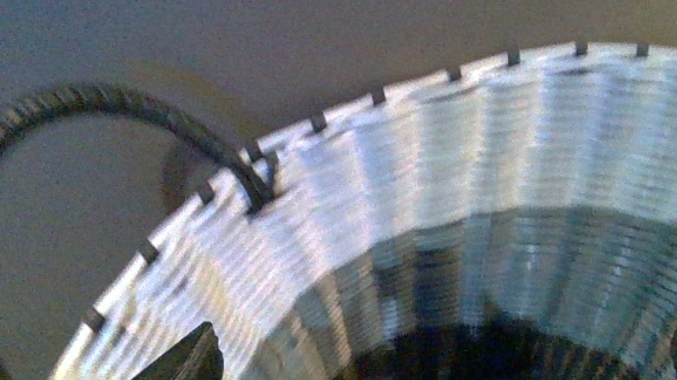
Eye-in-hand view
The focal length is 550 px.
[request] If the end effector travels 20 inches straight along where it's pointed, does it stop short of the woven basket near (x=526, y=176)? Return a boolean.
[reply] False
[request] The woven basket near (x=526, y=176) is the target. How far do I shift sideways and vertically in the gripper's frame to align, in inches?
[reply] right by 3.1, down by 3.4
